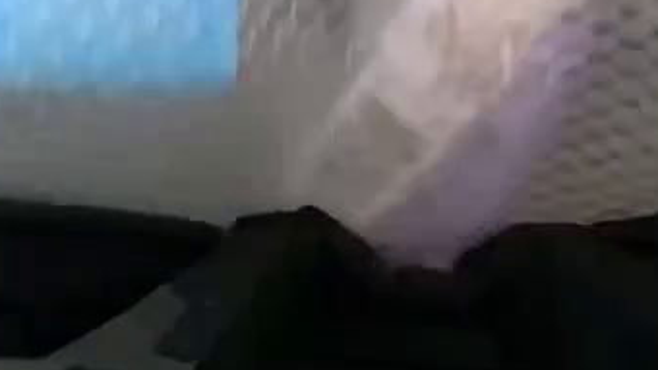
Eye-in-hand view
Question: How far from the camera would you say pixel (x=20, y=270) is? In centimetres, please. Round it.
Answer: Roughly 11 centimetres.

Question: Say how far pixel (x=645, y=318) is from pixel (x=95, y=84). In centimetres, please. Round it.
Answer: Roughly 8 centimetres.

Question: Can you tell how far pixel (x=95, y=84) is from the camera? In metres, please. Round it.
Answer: Roughly 0.09 metres.

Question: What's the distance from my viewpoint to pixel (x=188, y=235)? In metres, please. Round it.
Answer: Roughly 0.11 metres.

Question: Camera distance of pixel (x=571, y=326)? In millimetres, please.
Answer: Roughly 85 millimetres.

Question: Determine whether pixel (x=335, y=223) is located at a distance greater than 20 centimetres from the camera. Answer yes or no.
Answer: No.

